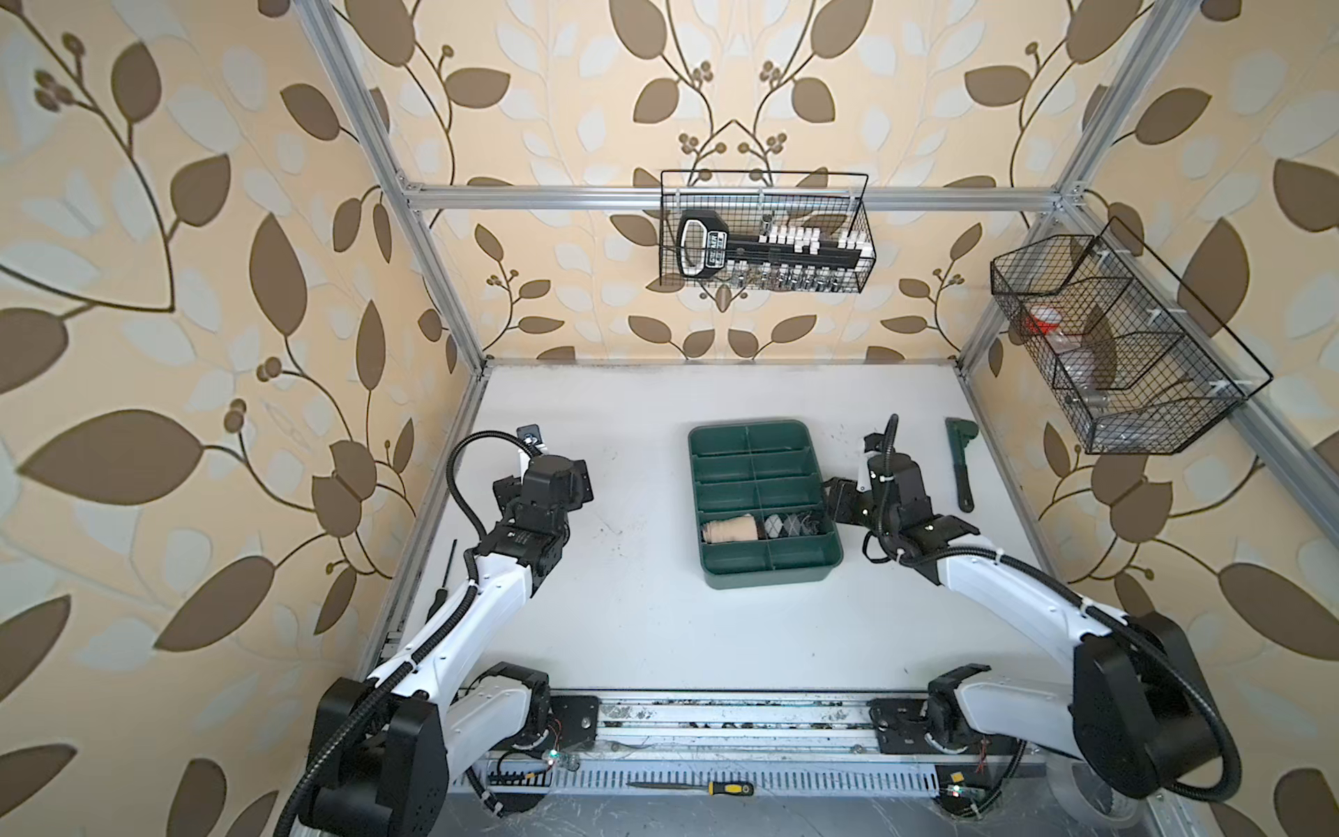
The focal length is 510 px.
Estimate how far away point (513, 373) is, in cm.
121.7
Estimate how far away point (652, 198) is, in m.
0.91
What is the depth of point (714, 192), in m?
0.91
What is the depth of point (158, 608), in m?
0.54
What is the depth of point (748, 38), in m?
0.77
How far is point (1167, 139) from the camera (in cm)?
74.5
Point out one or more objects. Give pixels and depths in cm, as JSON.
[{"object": "red capped jar", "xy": [1044, 319], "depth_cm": 82.1}, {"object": "green handled tool", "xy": [958, 432], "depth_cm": 107.3}, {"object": "yellow black handled knife", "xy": [730, 787], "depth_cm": 69.6}, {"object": "black socket set holder", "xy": [706, 245], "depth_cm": 84.9}]
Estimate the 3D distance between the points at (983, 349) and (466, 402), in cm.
122.1
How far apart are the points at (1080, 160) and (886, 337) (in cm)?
45.9
